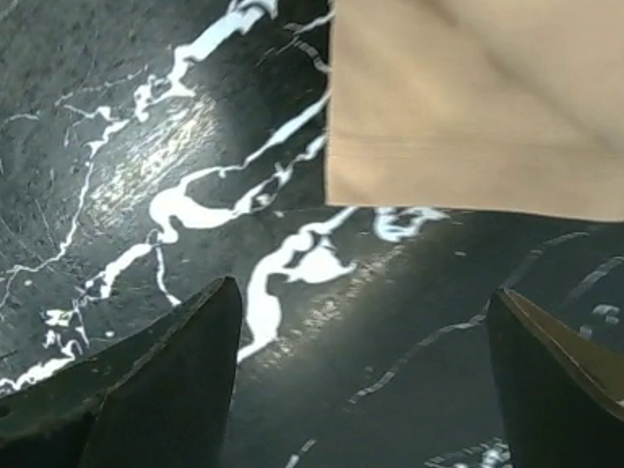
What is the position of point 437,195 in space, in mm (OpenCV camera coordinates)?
(40, -12, 201)

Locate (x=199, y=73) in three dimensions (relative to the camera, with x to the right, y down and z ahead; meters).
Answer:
(-0.034, -0.048, 0.194)

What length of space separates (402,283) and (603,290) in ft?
0.246

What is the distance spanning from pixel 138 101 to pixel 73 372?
0.118 metres

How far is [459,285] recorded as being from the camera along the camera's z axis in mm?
223

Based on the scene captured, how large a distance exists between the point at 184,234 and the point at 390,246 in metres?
0.069

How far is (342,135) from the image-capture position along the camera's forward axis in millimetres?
196

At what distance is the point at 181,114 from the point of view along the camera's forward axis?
0.652 feet

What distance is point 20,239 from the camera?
0.215 meters

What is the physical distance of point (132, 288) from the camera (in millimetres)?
222

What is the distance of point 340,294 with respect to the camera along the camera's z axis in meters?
0.224

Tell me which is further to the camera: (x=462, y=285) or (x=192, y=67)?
(x=462, y=285)

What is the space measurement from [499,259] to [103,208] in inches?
5.28

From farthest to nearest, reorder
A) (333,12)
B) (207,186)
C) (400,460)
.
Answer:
(400,460) → (207,186) → (333,12)

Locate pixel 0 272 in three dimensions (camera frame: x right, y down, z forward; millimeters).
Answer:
(-103, 12, 219)

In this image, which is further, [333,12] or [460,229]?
[460,229]

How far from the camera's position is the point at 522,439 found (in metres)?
0.114

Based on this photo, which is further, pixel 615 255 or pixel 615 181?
pixel 615 255

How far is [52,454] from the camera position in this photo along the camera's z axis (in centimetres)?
6.5

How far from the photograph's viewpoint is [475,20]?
0.494 feet

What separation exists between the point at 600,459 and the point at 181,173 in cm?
15.9

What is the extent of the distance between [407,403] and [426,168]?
0.097 meters

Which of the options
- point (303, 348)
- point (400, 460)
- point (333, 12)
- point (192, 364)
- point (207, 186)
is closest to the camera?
point (192, 364)
